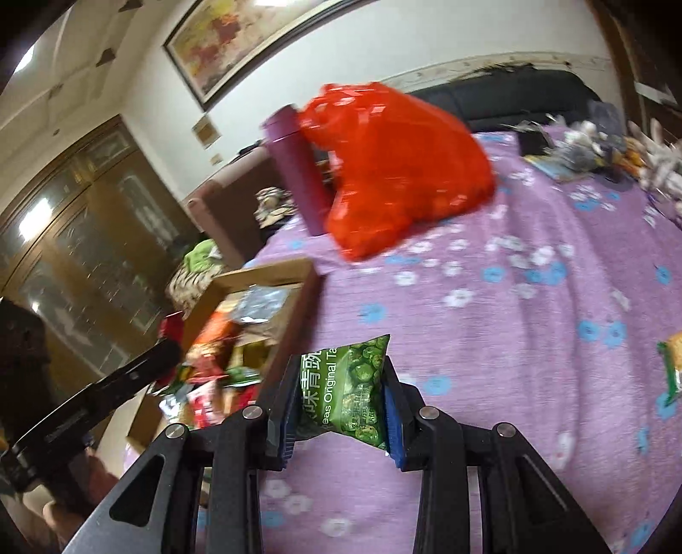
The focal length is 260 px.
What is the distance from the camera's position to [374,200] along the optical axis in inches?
11.98

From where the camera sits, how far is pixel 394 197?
0.981 ft

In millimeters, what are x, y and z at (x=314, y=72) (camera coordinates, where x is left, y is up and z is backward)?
(146, 1478, -1272)

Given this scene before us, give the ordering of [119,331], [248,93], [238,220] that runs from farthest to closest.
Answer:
1. [119,331]
2. [248,93]
3. [238,220]

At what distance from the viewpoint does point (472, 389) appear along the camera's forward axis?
0.537 ft

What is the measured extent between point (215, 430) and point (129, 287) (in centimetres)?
322.9

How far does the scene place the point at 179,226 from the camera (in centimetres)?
284.5

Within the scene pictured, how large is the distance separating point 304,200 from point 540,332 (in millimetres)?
377

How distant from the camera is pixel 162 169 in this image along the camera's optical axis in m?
2.498

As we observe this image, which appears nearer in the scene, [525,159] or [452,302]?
[452,302]

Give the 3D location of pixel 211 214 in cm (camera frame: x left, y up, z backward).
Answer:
(64.6, 40.8, -119.5)

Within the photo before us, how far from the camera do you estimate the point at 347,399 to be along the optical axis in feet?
0.299

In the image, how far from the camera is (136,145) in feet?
7.107

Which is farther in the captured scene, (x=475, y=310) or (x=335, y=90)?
(x=335, y=90)

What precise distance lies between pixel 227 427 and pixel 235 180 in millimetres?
1482

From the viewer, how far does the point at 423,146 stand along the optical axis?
272 mm

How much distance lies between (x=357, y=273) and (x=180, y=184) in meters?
3.334

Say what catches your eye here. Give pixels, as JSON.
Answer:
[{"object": "cracker packet", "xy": [673, 366]}]
